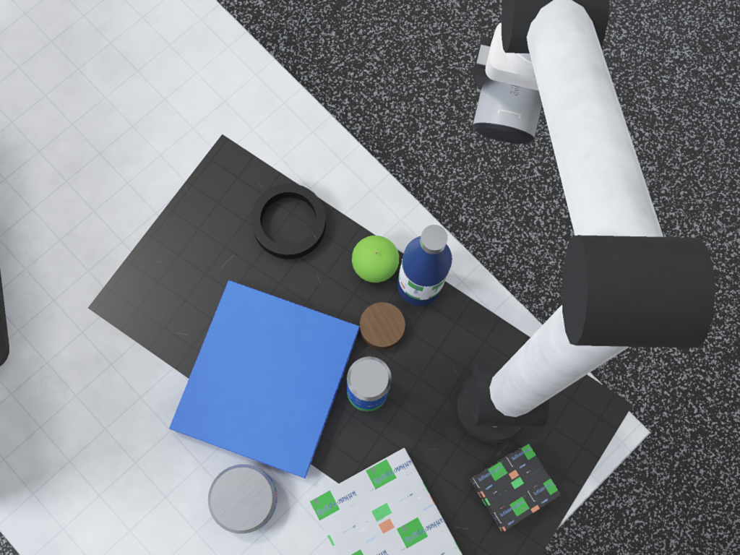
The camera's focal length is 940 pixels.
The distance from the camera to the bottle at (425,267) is 1.11 metres.
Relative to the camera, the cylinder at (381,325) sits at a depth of 1.25 metres.
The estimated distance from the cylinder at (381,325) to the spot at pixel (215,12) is 0.53 metres.
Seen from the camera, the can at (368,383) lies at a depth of 1.11 metres.
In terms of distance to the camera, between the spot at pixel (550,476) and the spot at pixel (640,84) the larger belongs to the spot at pixel (640,84).
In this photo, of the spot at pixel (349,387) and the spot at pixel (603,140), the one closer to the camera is the spot at pixel (603,140).
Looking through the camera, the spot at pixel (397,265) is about 1.25 metres away.
